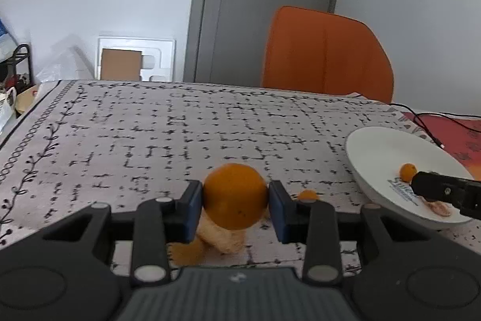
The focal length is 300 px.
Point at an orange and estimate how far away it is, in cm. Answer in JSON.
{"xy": [234, 189], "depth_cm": 14.0}
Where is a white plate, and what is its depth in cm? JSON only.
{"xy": [378, 152], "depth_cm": 38.3}
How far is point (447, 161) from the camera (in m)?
0.358
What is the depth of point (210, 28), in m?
1.687
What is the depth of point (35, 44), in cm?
149.5
